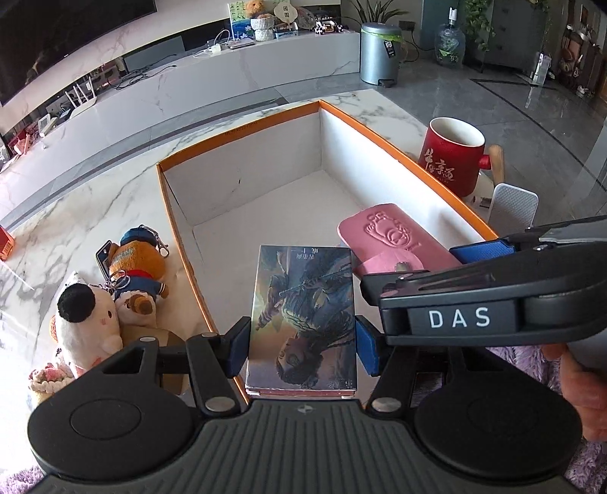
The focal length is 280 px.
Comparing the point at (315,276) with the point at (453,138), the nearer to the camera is the point at (315,276).
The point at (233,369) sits 10.0 cm from the camera.
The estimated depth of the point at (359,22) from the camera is 139.8 cm.
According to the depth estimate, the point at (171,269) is 32.3 cm from the camera.
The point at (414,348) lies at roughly 8.5 cm from the camera.
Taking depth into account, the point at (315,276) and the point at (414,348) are 6.9 cm apart.
